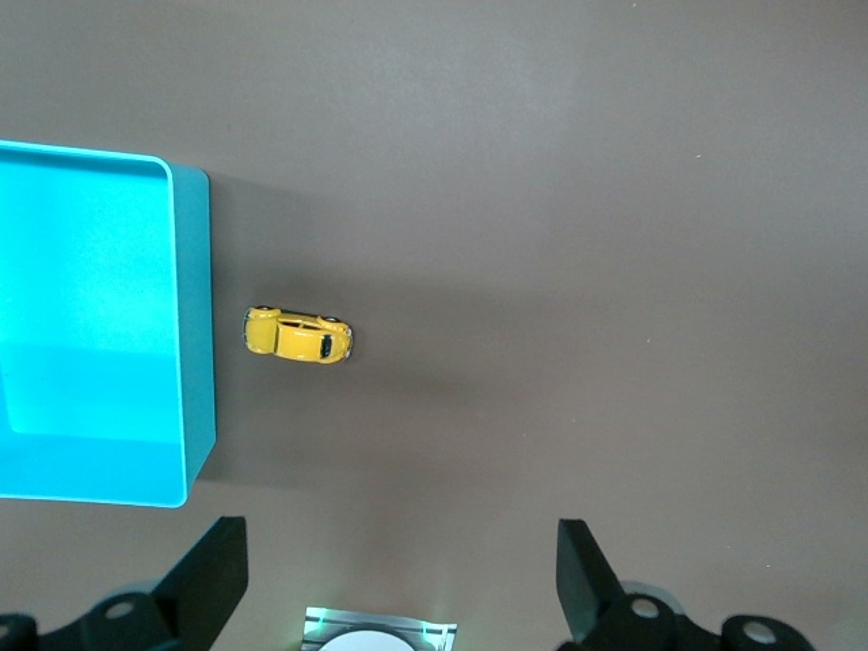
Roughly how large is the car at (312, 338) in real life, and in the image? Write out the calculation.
Actual size: about 10.9 cm
Opposite edges: (245, 327), (352, 346)
Size in the image = sqrt((352 - 245)^2 + (346 - 327)^2) = 109 px
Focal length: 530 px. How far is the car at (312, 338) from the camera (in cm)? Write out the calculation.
Depth = focal length * actual size / size in the image = 530 * 10.9 / 109 = 53.0 cm
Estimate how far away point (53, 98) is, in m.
0.483
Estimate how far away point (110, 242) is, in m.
0.521
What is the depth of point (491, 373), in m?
0.577
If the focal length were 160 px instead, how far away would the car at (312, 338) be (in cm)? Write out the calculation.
Depth = focal length * actual size / size in the image = 160 * 10.9 / 109 = 16.0 cm
